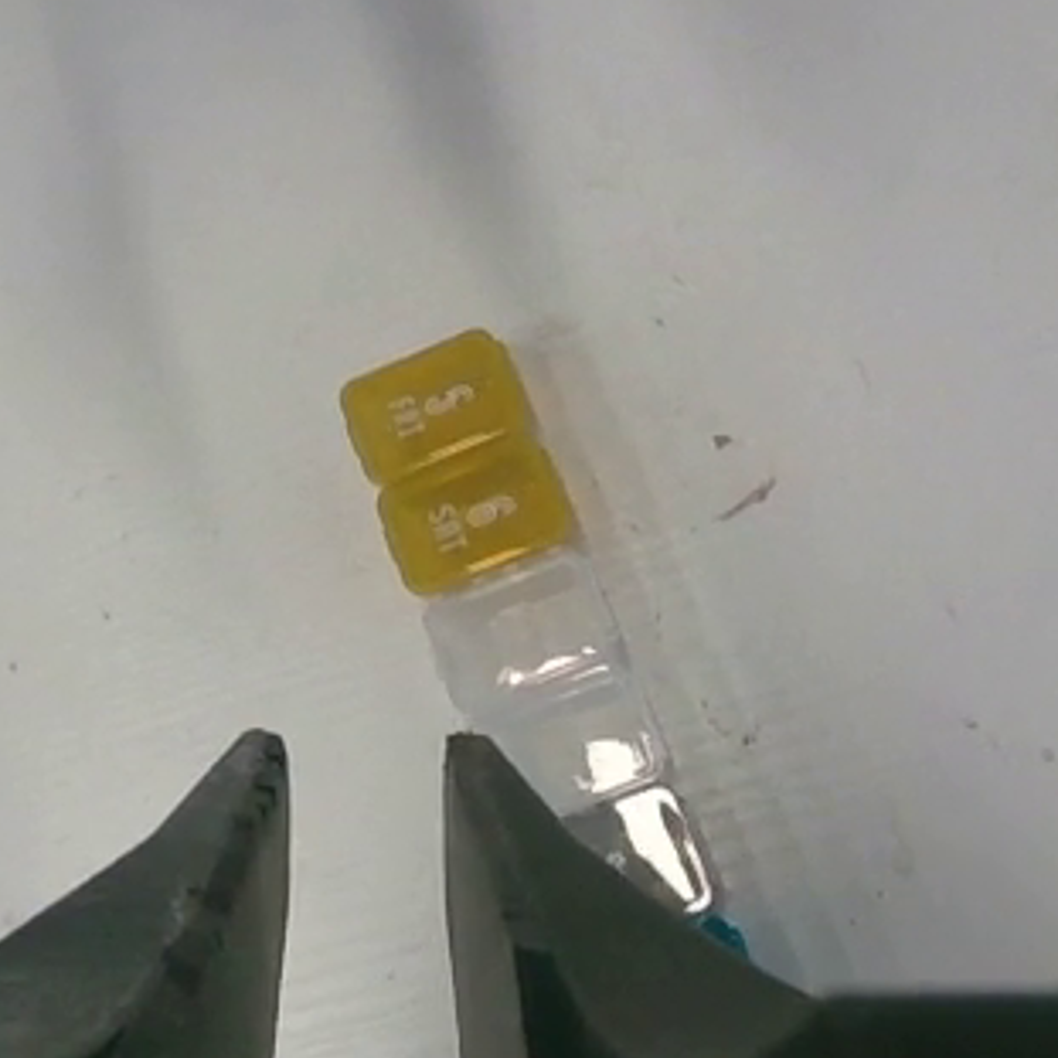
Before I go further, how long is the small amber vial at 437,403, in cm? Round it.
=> around 4 cm
